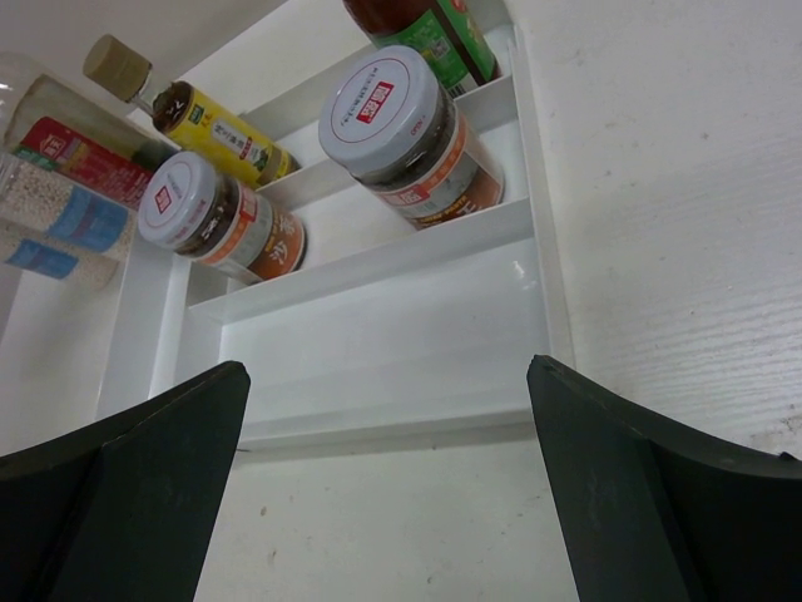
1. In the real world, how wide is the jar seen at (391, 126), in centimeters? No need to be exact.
6
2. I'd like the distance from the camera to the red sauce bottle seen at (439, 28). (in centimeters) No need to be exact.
25
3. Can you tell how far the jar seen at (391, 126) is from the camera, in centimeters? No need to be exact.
21
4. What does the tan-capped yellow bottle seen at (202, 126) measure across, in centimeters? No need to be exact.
4
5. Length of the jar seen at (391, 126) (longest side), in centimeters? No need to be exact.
9
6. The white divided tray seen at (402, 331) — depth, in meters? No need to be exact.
0.29
